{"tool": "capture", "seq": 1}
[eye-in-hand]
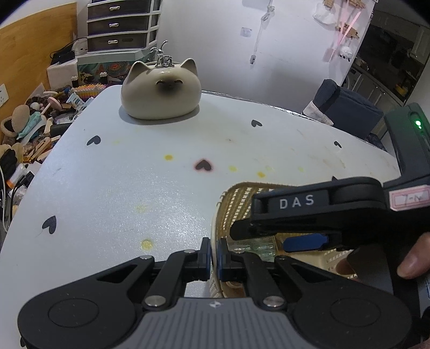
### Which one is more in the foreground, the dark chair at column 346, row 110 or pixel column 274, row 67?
The dark chair at column 346, row 110

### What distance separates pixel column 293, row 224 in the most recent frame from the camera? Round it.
Roughly 5 in

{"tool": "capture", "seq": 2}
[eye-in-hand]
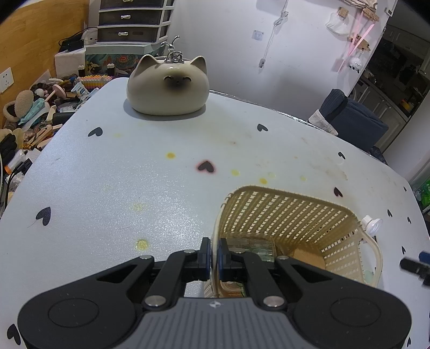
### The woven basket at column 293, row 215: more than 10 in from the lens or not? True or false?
False

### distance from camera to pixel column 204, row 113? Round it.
Roughly 16 in

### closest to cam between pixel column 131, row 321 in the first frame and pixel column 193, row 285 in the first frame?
Pixel column 131, row 321 in the first frame

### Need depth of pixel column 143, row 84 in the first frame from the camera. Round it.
Roughly 13 in

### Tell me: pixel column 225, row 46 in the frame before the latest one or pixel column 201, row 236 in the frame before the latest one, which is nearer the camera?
Pixel column 201, row 236 in the frame before the latest one

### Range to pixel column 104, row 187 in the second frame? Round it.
Roughly 10 in

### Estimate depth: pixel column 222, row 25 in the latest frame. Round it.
Roughly 30 in

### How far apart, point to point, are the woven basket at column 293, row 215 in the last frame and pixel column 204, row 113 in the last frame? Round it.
Roughly 12 in

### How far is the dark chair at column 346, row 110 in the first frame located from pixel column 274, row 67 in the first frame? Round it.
Roughly 20 in

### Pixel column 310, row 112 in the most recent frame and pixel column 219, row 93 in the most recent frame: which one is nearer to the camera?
Pixel column 219, row 93 in the most recent frame

